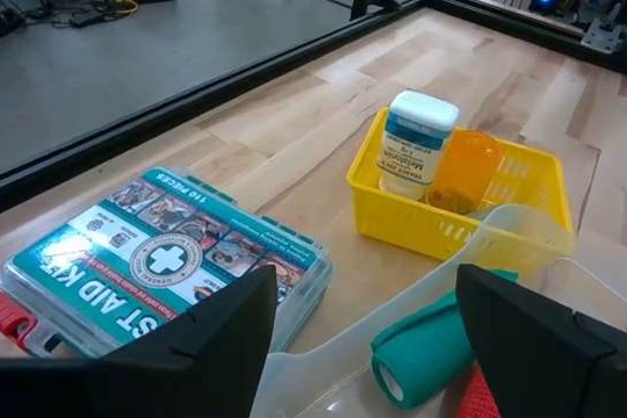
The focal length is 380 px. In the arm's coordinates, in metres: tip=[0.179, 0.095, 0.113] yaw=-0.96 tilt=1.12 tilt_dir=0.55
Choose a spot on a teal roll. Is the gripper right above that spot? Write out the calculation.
Teal roll: at (423, 354)
Where the gripper would land: (329, 413)
Error right in the image ≈ 0.047 m
Error up in the image ≈ 0.021 m
Image right, in the arm's axes = (cos(yaw), sin(yaw)) = (cos(-0.96), sin(-0.96)) = (0.574, -0.819)
Image up, in the arm's axes = (-sin(yaw), cos(yaw)) = (0.819, 0.574)
Move = error right · image right + error up · image up = 0.047 · (0.574, -0.819) + 0.021 · (0.819, 0.574) = (0.044, -0.026) m
New position = tip + move = (0.179, 0.095) + (0.044, -0.026) = (0.223, 0.069) m
Length of the move = √(0.044² + (-0.026)²) = 0.051 m
Lined up (within 0.02 m)? 0.051 ≥ 0.02, so no
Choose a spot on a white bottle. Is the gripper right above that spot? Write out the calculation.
White bottle: at (423, 116)
Where the gripper would land: (329, 413)
Error right in the image ≈ 0.057 m
Error up in the image ≈ 0.168 m
Image right, in the arm's axes = (cos(yaw), sin(yaw)) = (cos(-0.96), sin(-0.96)) = (0.574, -0.819)
Image up, in the arm's axes = (-sin(yaw), cos(yaw)) = (0.819, 0.574)
Move = error right · image right + error up · image up = 0.057 · (0.574, -0.819) + 0.168 · (0.819, 0.574) = (0.170, 0.050) m
New position = tip + move = (0.179, 0.095) + (0.170, 0.050) = (0.349, 0.145) m
Length of the move = √(0.170² + 0.050²) = 0.177 m
Lined up (within 0.02 m)? 0.177 ≥ 0.02, so no
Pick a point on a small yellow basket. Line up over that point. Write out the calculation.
Small yellow basket: at (395, 220)
Where the gripper would land: (329, 413)
Error right in the image ≈ 0.042 m
Error up in the image ≈ 0.116 m
Image right, in the arm's axes = (cos(yaw), sin(yaw)) = (cos(-0.96), sin(-0.96)) = (0.574, -0.819)
Image up, in the arm's axes = (-sin(yaw), cos(yaw)) = (0.819, 0.574)
Move = error right · image right + error up · image up = 0.042 · (0.574, -0.819) + 0.116 · (0.819, 0.574) = (0.119, 0.032) m
New position = tip + move = (0.179, 0.095) + (0.119, 0.032) = (0.298, 0.127) m
Length of the move = √(0.119² + 0.032²) = 0.123 m
Lined up already (within 0.02 m)? 0.123 ≥ 0.02, so no
